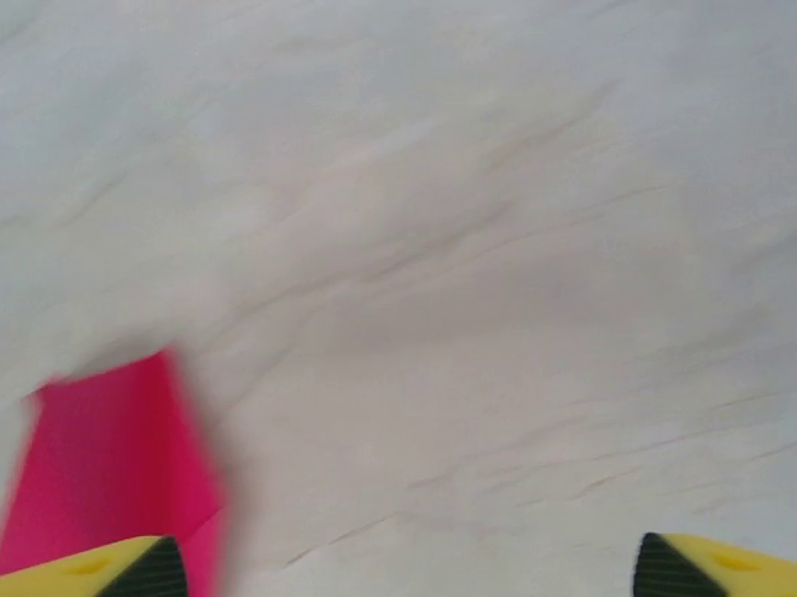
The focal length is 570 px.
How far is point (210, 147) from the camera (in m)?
0.317
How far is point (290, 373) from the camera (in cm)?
28.2
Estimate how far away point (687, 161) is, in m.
0.304
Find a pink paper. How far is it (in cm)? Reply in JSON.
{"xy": [115, 467], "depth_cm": 27.2}
